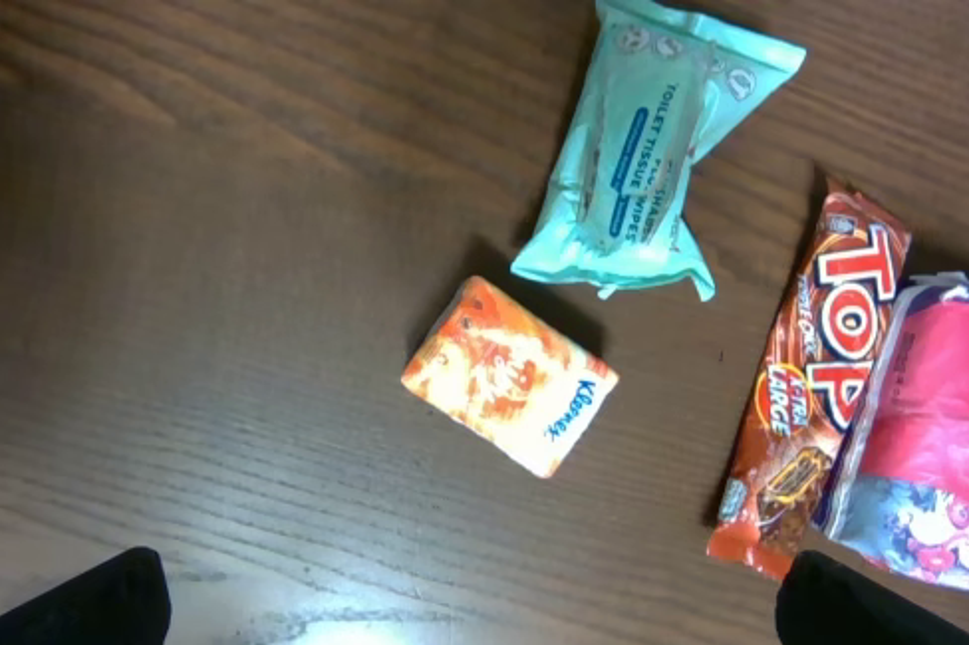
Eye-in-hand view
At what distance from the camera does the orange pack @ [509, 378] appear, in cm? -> 25.7
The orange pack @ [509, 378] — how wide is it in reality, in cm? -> 5.2
